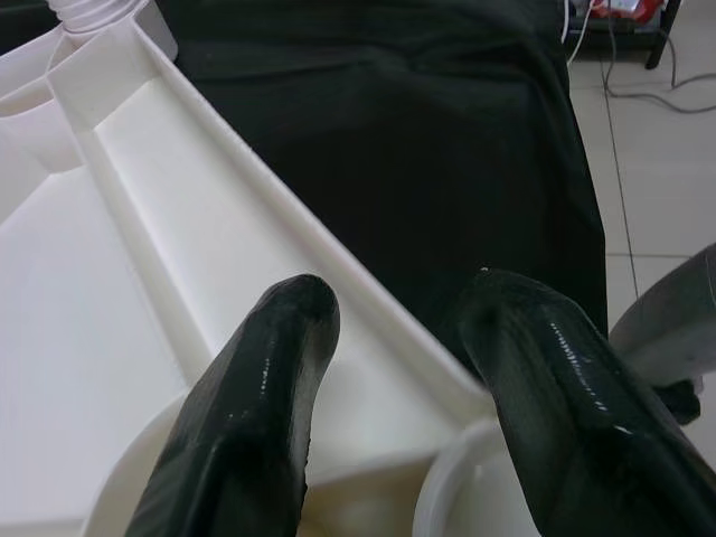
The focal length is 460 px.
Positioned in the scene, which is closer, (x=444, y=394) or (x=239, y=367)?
(x=239, y=367)

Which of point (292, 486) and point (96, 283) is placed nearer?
point (292, 486)

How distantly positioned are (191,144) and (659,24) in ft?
3.850

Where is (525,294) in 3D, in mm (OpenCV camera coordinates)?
(28, 4, 77)

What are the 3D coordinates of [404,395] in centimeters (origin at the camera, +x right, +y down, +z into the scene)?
(1.1, 3.2, 11.4)

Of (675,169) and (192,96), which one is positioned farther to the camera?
(675,169)

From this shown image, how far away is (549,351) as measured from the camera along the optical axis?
6.5 cm

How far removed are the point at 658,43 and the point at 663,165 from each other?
313 mm

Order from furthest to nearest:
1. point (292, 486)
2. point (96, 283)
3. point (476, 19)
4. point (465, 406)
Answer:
1. point (476, 19)
2. point (96, 283)
3. point (465, 406)
4. point (292, 486)

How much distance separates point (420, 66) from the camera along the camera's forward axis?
0.192 m

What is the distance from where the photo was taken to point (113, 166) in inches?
7.67

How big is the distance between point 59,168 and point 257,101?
3.74 inches

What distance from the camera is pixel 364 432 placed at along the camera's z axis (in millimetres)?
109

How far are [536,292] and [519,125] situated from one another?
0.113m

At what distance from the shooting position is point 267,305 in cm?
8.1

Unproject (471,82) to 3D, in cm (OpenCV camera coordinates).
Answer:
(4.5, -7.6, 18.2)

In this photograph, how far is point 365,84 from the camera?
192 millimetres

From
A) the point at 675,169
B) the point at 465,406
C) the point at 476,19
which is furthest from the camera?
the point at 675,169

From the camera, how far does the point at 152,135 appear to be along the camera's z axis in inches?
7.70

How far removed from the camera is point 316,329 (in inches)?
3.19

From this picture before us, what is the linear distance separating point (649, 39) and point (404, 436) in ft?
3.938

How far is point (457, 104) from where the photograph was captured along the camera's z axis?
175 millimetres

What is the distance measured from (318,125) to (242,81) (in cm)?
6.3
